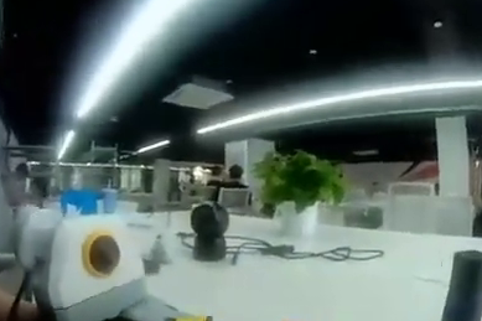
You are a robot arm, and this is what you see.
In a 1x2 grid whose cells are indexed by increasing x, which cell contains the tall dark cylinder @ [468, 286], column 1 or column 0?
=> column 1
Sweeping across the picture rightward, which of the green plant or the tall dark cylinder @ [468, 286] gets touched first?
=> the green plant
